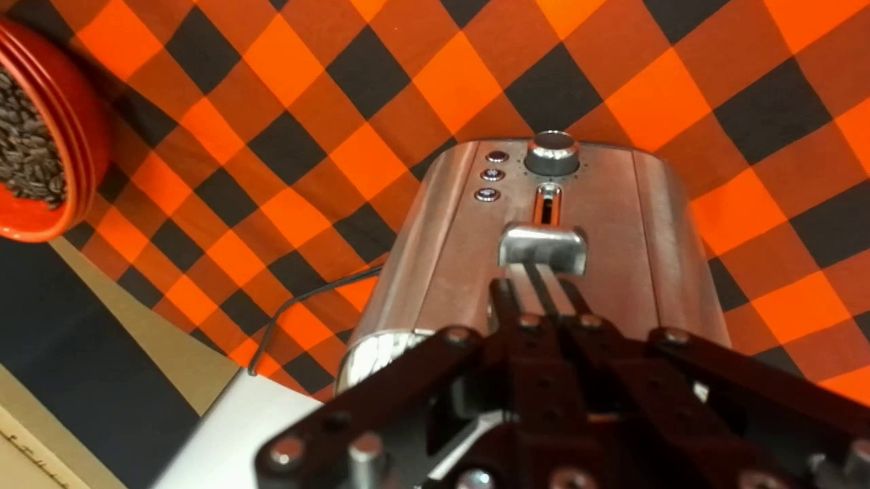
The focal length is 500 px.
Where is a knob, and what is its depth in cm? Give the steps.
Location: (551, 157)
Edges: (527, 153), (578, 153)
Span in pixels = 578 − 527 = 51 px
Actual span ≈ 2.4 cm
Depth = focal length × actual span / span in pixels = 500 × 2.4 / 51 = 23.5 cm
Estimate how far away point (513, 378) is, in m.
0.099
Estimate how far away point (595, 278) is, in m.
0.189
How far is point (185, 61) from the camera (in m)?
0.325
